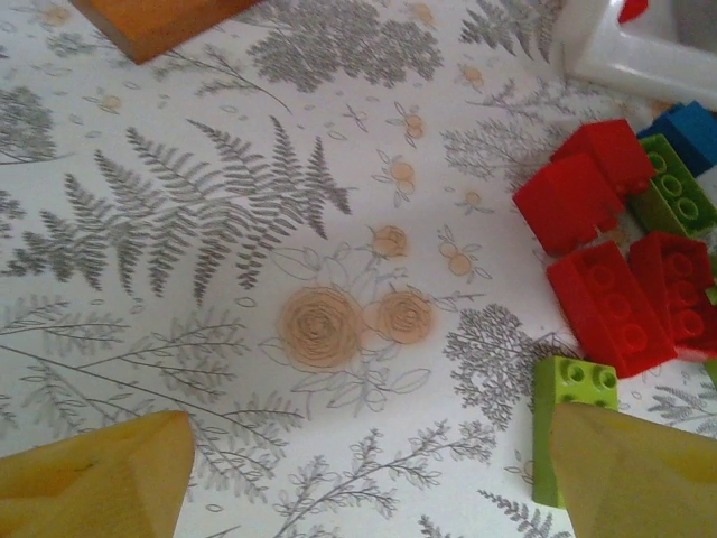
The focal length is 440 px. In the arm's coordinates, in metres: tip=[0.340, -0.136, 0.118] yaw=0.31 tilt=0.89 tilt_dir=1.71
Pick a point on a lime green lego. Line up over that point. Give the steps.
Lime green lego: pixel (676, 206)
Going straight down, the gripper lands at: (320, 446)
Offset right in the picture ≈ 0.195 m
Offset up in the picture ≈ 0.124 m
Picture right, in the arm's axes = (cos(yaw), sin(yaw)) = (cos(0.31), sin(0.31)) = (0.952, 0.305)
Picture up, in the arm's axes = (-sin(yaw), cos(yaw)) = (-0.305, 0.952)
Move = offset right * picture right + offset up * picture up = 0.195 * (0.952, 0.305) + 0.124 * (-0.305, 0.952) = (0.148, 0.178) m
Target = tip + move = (0.340, -0.136) + (0.148, 0.178) = (0.488, 0.042) m
Length of the move = sqrt(0.148^2 + 0.178^2) = 0.231 m
Lined up before the move (within 0.02 m)? 0.231 >= 0.02, so no
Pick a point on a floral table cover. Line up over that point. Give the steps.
Floral table cover: pixel (267, 238)
Going straight down, the gripper lands at: (320, 446)
Offset right in the picture ≈ -0.030 m
Offset up in the picture ≈ 0.095 m
Picture right, in the arm's axes = (cos(yaw), sin(yaw)) = (cos(0.31), sin(0.31)) = (0.952, 0.305)
Picture up, in the arm's axes = (-sin(yaw), cos(yaw)) = (-0.305, 0.952)
Move = offset right * picture right + offset up * picture up = -0.030 * (0.952, 0.305) + 0.095 * (-0.305, 0.952) = (-0.058, 0.081) m
Target = tip + move = (0.340, -0.136) + (-0.058, 0.081) = (0.282, -0.055) m
Length of the move = sqrt((-0.058)^2 + 0.081^2) = 0.100 m
Lined up before the move (within 0.02 m)? 0.100 >= 0.02, so no
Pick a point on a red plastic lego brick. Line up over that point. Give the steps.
Red plastic lego brick: pixel (608, 311)
Going straight down, the gripper lands at: (320, 446)
Offset right in the picture ≈ 0.136 m
Offset up in the picture ≈ 0.059 m
Picture right, in the arm's axes = (cos(yaw), sin(yaw)) = (cos(0.31), sin(0.31)) = (0.952, 0.305)
Picture up, in the arm's axes = (-sin(yaw), cos(yaw)) = (-0.305, 0.952)
Move = offset right * picture right + offset up * picture up = 0.136 * (0.952, 0.305) + 0.059 * (-0.305, 0.952) = (0.111, 0.098) m
Target = tip + move = (0.340, -0.136) + (0.111, 0.098) = (0.451, -0.038) m
Length of the move = sqrt(0.111^2 + 0.098^2) = 0.148 m
Lined up before the move (within 0.02 m)? 0.148 >= 0.02, so no
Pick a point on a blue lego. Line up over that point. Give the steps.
Blue lego: pixel (688, 126)
Going straight down, the gripper lands at: (320, 446)
Offset right in the picture ≈ 0.208 m
Offset up in the picture ≈ 0.174 m
Picture right, in the arm's axes = (cos(yaw), sin(yaw)) = (cos(0.31), sin(0.31)) = (0.952, 0.305)
Picture up, in the arm's axes = (-sin(yaw), cos(yaw)) = (-0.305, 0.952)
Move = offset right * picture right + offset up * picture up = 0.208 * (0.952, 0.305) + 0.174 * (-0.305, 0.952) = (0.145, 0.229) m
Target = tip + move = (0.340, -0.136) + (0.145, 0.229) = (0.485, 0.093) m
Length of the move = sqrt(0.145^2 + 0.229^2) = 0.271 m
Lined up before the move (within 0.02 m)? 0.271 >= 0.02, so no
